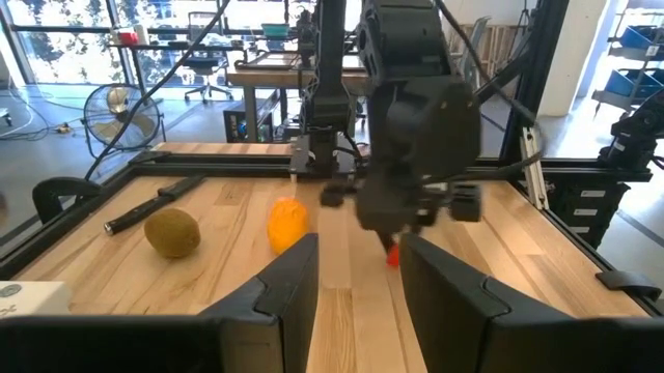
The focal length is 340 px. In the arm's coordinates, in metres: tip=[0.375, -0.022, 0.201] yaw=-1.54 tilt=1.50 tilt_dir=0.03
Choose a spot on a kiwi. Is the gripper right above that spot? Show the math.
Kiwi: pixel (171, 229)
Going straight down, the gripper lands: below the image
Gap right in the image ≈ -0.210 m
Gap up in the image ≈ 0.265 m
Image right, in the arm's axes = (cos(yaw), sin(yaw)) = (cos(-1.54), sin(-1.54)) = (0.031, -1.000)
Image up, in the arm's axes = (-sin(yaw), cos(yaw)) = (1.000, 0.031)
Move = gap right × image right + gap up × image up = -0.210 × (0.031, -1.000) + 0.265 × (1.000, 0.031) = (0.258, 0.218) m
New position = tip + move = (0.375, -0.022) + (0.258, 0.218) = (0.633, 0.196) m
Length of the move = √(0.258² + 0.218²) = 0.338 m
Lined up (within 0.02 m)? 0.338 ≥ 0.02, so no
